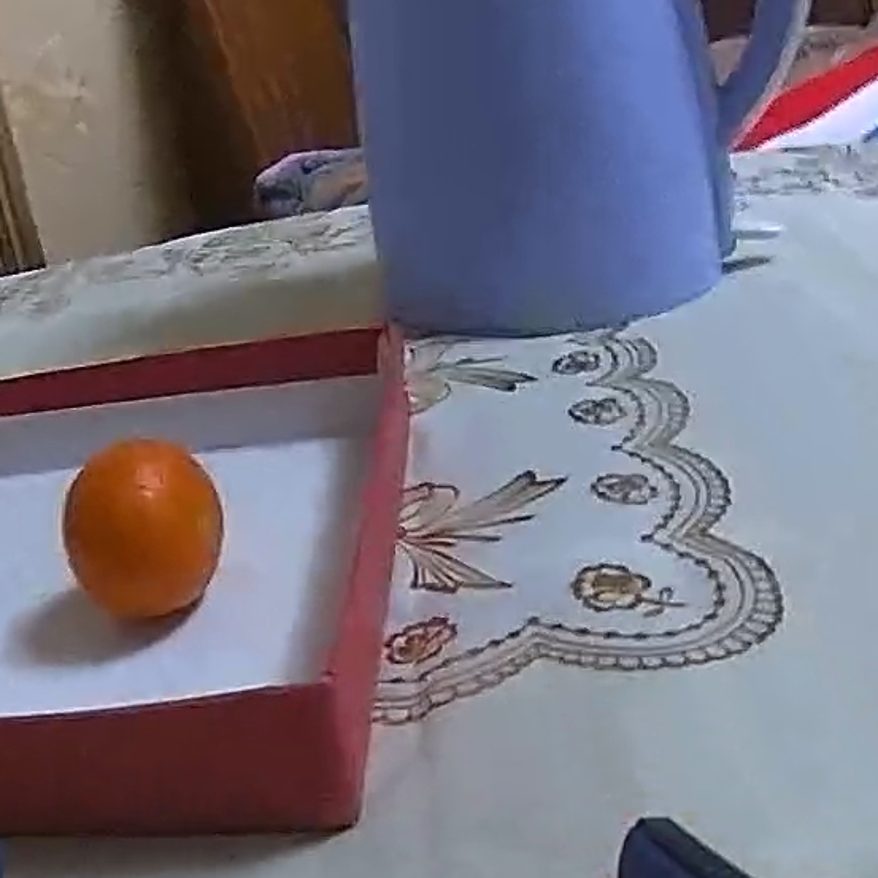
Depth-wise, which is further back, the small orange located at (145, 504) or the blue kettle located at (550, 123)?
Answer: the blue kettle
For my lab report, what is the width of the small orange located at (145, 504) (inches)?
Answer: 1.5 inches
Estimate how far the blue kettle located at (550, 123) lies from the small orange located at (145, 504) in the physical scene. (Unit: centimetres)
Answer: 24.6 centimetres
